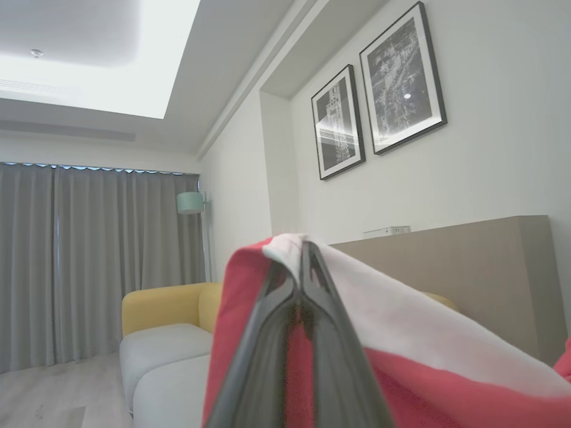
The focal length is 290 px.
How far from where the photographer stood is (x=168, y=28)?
2.06 meters

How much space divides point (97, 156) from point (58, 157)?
14.54 inches

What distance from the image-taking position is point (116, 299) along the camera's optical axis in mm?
3210

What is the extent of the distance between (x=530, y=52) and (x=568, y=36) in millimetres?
113

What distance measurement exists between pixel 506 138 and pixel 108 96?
303.1cm

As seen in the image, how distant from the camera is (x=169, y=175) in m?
3.76

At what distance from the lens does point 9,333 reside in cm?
270.8

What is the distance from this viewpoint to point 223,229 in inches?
120.92

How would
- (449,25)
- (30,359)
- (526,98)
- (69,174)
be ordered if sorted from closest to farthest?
(526,98)
(449,25)
(30,359)
(69,174)

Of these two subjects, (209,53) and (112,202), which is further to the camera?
(112,202)

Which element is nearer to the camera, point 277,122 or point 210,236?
point 277,122

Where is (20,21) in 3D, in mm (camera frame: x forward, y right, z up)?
(1896, -1730, 1260)

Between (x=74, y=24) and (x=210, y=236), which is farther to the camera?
(x=210, y=236)

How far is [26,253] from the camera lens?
289.5cm

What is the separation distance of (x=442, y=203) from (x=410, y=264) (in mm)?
384

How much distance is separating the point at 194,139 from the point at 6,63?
1725 mm

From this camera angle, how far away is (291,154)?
234.7 cm

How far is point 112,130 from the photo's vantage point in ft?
10.44

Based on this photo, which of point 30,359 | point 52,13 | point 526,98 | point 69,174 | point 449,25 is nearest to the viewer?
point 526,98

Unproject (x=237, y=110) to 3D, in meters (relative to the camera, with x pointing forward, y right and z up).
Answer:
(2.722, -0.435, 0.950)

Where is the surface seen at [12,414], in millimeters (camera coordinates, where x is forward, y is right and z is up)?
(1729, -1730, -1266)

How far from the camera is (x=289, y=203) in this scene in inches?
87.92

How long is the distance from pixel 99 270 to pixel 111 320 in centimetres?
56.8
